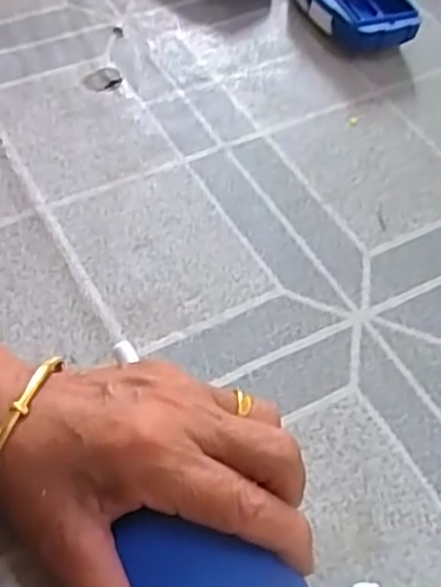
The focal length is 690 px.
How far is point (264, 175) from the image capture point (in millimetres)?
402

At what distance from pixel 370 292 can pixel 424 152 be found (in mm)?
107

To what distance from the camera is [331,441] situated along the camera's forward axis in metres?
0.321

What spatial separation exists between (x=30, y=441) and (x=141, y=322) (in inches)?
4.23

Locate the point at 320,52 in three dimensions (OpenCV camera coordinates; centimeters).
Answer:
(6.4, -15.8, 46.5)

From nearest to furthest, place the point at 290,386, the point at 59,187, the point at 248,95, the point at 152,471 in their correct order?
1. the point at 152,471
2. the point at 290,386
3. the point at 59,187
4. the point at 248,95

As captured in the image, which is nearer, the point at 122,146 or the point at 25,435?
the point at 25,435

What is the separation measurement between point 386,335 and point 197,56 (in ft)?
0.710

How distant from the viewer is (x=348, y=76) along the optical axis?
1.488 ft

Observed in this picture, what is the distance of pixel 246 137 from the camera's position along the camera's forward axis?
417 mm

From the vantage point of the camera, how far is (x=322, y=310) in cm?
35.9

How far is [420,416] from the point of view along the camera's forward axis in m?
0.332

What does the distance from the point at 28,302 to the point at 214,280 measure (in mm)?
96

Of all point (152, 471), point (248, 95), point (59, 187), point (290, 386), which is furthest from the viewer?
point (248, 95)

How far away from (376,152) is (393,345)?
0.418 ft

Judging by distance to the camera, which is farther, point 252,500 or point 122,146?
point 122,146

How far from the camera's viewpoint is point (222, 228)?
37.9cm

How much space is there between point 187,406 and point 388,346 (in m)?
0.135

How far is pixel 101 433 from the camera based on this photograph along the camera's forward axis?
0.241 metres

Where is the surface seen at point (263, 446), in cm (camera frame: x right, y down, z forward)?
(1.5, 5.5, 25.3)

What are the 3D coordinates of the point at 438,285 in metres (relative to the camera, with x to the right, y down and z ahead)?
(0.111, -0.004, 0.373)

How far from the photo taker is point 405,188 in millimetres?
404

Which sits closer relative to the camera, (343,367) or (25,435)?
(25,435)
